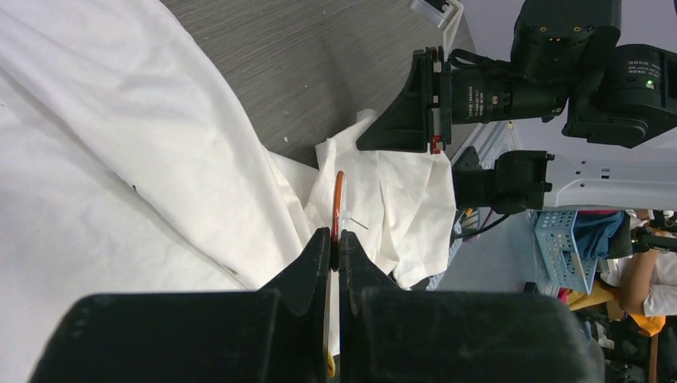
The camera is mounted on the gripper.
(1) how far away is the spot at column 631, row 192 from the camera in this shot
Answer in mm. Reply in plain English.
Solution: Along the camera's viewing axis, the spot at column 631, row 192 is 424 millimetres out.
(2) What margin of depth does the spot at column 623, row 124 have over the spot at column 50, row 175 (mm)? Reply in plain English.
Solution: The depth of the spot at column 623, row 124 exceeds that of the spot at column 50, row 175 by 61 millimetres.
(3) Camera-to-spot at column 76, row 96 range (mm)? Reply in plain English.
Solution: From where the picture was taken, the spot at column 76, row 96 is about 233 millimetres away.
(4) Depth estimate for the spot at column 322, row 183, please. Answer in mm. Reply in plain English.
Solution: From the look of it, the spot at column 322, row 183 is 339 millimetres from the camera.
(5) Checking: how far is the spot at column 314, row 283 from my camera right now (mm)? Reply in plain English.
Solution: Looking through the camera, the spot at column 314, row 283 is about 84 millimetres away.
(6) Compute the depth of the spot at column 548, row 366 in camera coordinates. Answer in mm. Reply in plain English.
Solution: The depth at the spot at column 548, row 366 is 29 millimetres.
